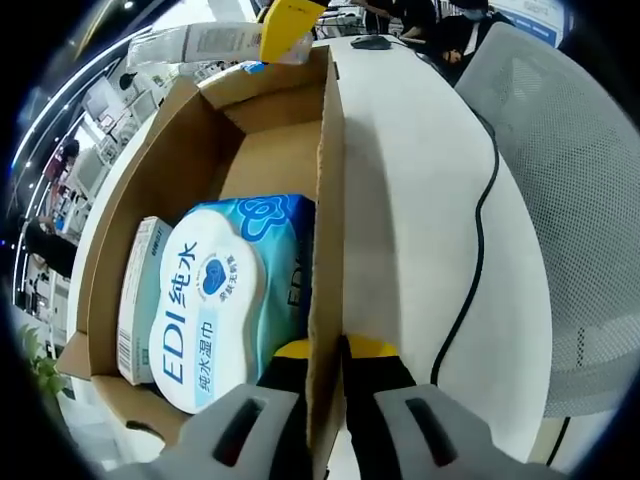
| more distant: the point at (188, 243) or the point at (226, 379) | point at (188, 243) |
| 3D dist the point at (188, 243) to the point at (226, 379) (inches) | 2.7 |
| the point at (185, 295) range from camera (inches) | 3.2 |
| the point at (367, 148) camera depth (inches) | 7.1 |
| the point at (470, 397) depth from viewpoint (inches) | 3.4 |
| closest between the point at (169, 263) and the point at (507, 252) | point at (169, 263) |
